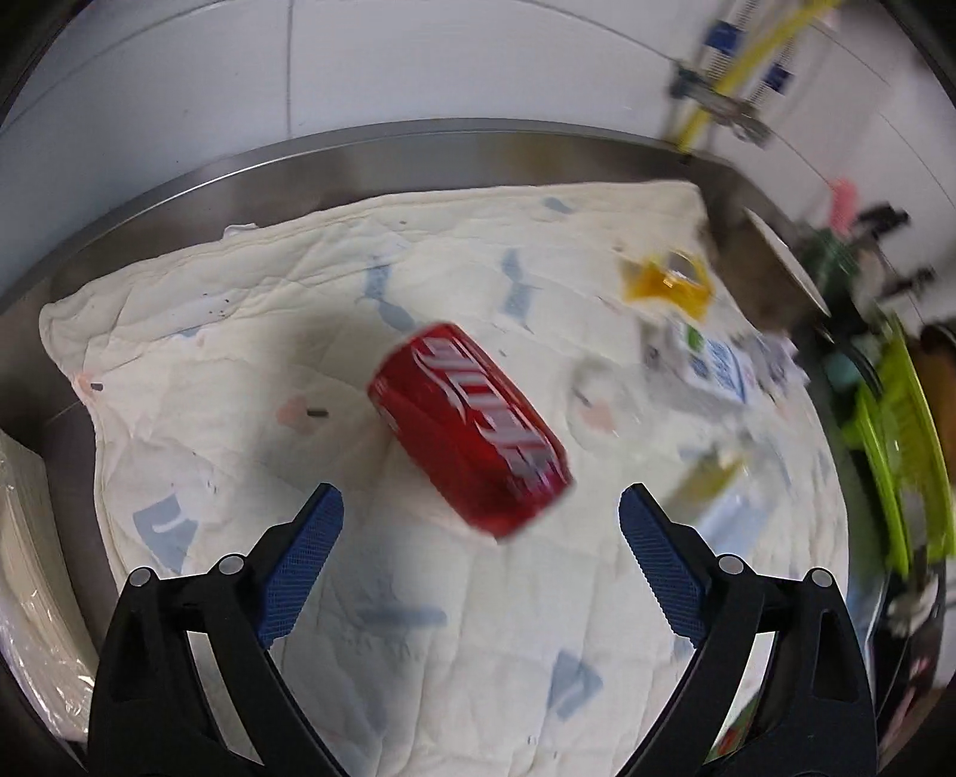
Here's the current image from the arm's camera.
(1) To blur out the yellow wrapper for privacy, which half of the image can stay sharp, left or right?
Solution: Left
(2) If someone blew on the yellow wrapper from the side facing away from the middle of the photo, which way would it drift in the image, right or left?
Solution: Left
